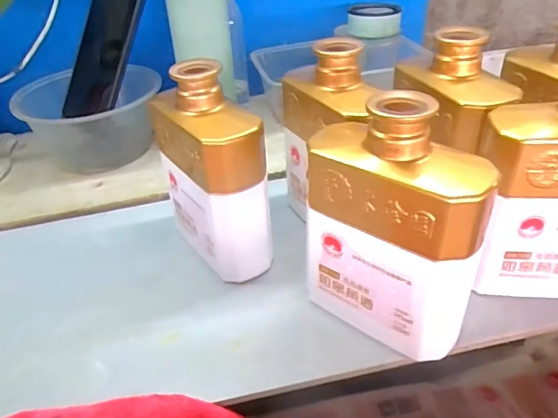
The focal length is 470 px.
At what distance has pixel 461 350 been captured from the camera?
1.111 feet

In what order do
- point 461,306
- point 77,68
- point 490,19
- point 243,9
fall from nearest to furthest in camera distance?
point 461,306
point 77,68
point 243,9
point 490,19

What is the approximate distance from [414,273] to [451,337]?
0.073 meters

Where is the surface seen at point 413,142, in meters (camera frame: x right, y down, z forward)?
(0.075, -0.037, 0.272)

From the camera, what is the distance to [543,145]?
296 mm

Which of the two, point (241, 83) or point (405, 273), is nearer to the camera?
point (405, 273)

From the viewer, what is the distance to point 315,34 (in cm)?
64.9

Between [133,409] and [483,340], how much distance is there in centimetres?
23.7

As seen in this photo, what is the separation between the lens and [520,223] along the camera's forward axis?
32.8cm

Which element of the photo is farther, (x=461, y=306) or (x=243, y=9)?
(x=243, y=9)

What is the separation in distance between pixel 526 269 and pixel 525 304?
0.029m

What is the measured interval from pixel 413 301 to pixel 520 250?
0.099 meters

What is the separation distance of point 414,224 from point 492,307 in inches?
5.35

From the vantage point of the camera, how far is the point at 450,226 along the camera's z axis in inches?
10.26

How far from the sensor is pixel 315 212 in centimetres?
32.1

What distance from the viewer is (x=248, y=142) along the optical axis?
1.074 feet

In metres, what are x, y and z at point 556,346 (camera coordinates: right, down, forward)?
(0.256, 0.127, 0.460)

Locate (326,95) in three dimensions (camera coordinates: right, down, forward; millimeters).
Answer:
(35, -86, 363)

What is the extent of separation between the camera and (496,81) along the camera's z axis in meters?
0.362

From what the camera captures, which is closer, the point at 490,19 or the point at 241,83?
the point at 241,83

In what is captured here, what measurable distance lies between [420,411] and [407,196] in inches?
9.75

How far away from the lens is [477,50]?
0.359 meters

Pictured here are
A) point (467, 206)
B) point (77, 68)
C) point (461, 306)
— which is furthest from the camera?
point (77, 68)
